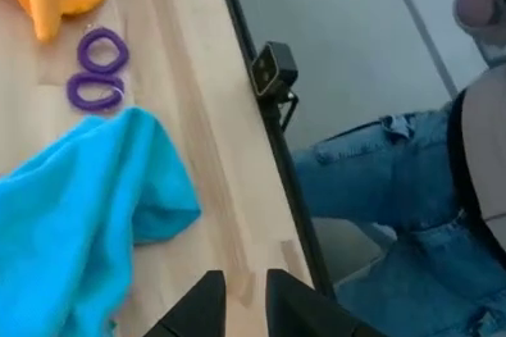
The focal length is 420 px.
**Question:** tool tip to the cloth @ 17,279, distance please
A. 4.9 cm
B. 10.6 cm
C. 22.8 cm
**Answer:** C.

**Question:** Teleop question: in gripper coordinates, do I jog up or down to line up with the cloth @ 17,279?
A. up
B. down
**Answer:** B.

